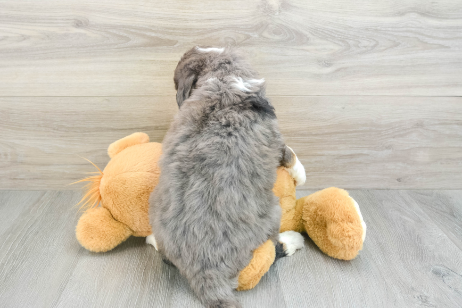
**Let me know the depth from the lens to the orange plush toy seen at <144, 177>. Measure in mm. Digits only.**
602

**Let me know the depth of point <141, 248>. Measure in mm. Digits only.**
645

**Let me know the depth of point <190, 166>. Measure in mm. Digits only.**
522

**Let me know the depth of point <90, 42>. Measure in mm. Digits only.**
692

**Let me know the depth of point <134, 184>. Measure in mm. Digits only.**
596

